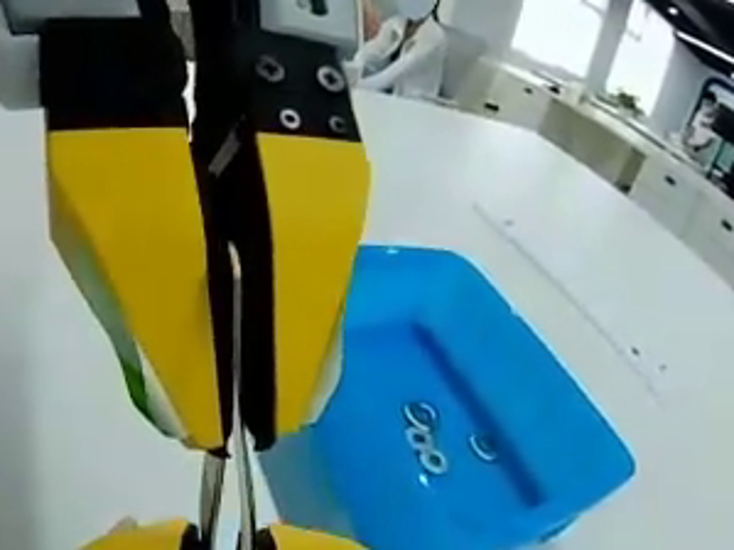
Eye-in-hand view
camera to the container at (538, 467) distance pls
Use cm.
24.4cm
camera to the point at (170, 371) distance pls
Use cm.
6.5cm
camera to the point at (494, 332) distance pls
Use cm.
28.1cm
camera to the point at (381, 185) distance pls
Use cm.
51.9cm
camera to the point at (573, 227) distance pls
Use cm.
64.4cm
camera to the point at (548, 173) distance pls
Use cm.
86.9cm
